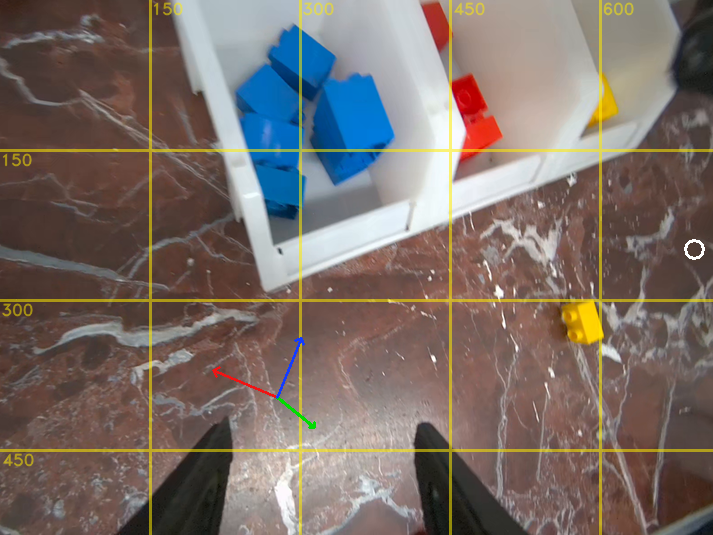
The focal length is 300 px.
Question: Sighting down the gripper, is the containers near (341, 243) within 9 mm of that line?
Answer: no

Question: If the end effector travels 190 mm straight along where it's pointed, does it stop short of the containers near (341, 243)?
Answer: no

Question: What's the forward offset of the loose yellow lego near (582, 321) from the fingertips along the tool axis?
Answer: roughly 149 mm

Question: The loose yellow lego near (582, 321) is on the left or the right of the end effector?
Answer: right

